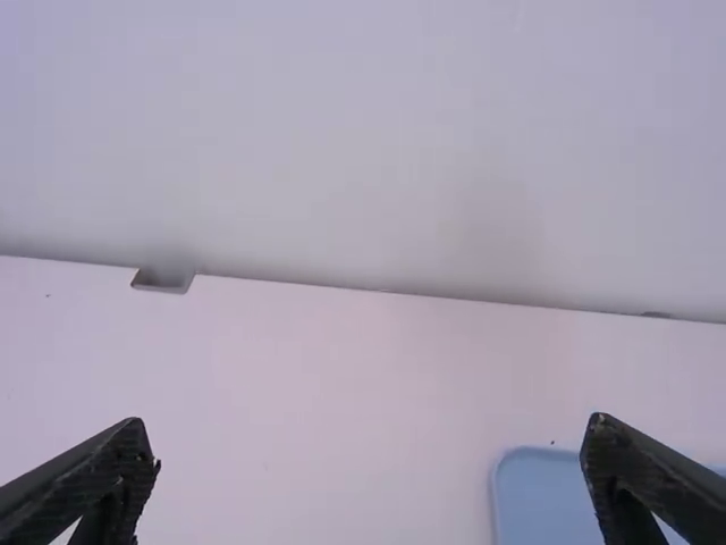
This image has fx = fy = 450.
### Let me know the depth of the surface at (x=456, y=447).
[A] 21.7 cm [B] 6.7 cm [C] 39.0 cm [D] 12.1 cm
C

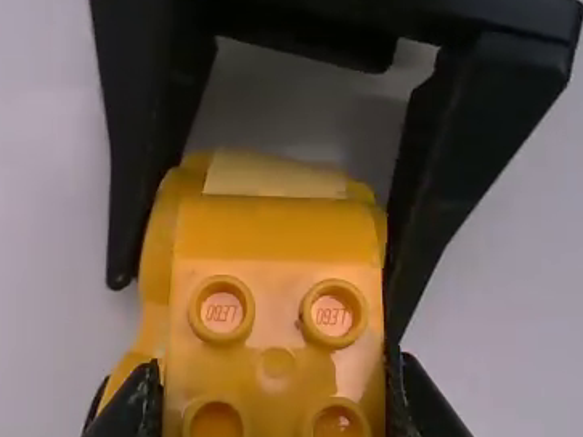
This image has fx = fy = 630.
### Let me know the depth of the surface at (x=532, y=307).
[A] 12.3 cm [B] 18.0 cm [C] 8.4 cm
B

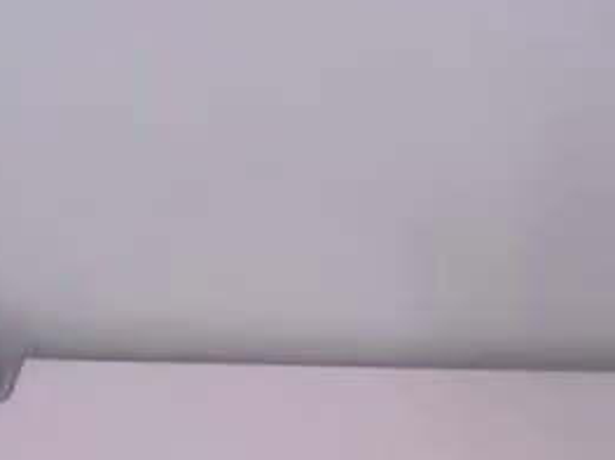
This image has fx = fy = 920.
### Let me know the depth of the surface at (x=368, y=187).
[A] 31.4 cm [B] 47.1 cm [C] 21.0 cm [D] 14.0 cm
B

